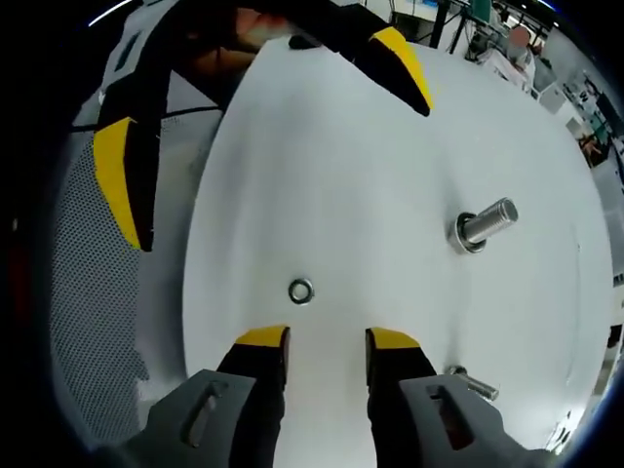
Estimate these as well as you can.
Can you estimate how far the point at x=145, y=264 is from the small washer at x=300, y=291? about 14.6 centimeters
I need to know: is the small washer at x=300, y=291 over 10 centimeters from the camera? yes
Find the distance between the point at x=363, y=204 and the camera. about 16.5 centimeters
